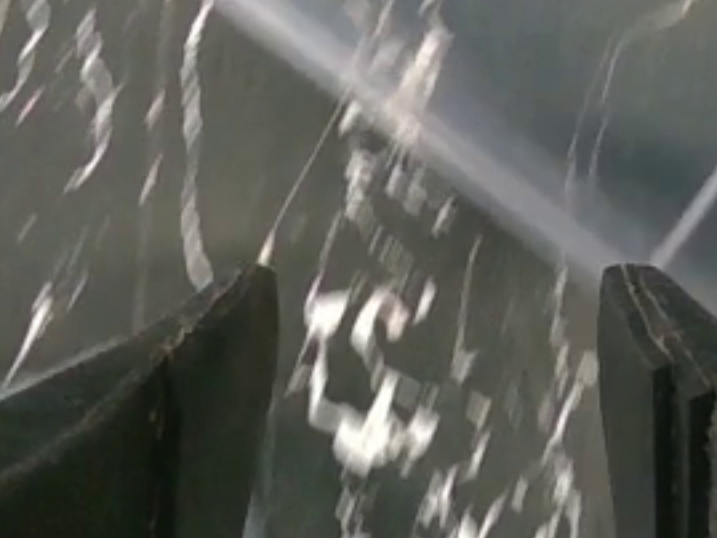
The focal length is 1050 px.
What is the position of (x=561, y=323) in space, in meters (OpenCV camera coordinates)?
(0.043, 0.011, 0.220)

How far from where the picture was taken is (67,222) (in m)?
0.266

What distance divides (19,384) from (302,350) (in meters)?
0.082

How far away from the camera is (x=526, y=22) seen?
0.679 feet

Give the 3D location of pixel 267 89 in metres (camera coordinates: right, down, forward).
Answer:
(-0.020, -0.040, 0.235)

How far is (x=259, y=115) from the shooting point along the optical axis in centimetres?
23.7

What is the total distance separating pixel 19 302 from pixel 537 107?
144 millimetres

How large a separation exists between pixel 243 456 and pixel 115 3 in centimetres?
14.8

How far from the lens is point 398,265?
0.763 ft

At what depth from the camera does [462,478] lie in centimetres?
23.9

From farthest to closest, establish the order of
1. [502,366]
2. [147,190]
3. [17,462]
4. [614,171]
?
[147,190] → [502,366] → [614,171] → [17,462]

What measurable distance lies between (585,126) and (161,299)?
112 mm

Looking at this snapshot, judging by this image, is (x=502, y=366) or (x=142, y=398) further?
(x=502, y=366)

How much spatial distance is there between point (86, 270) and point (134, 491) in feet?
0.606

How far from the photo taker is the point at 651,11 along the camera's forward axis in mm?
196

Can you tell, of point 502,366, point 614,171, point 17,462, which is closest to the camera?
point 17,462

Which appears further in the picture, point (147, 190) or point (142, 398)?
point (147, 190)

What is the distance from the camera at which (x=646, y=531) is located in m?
0.107

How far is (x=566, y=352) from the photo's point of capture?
0.728 ft

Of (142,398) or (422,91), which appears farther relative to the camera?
(422,91)

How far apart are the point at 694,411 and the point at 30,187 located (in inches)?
8.38

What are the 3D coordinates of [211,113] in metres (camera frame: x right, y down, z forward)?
(-0.033, -0.036, 0.242)

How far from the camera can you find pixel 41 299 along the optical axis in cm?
27.5
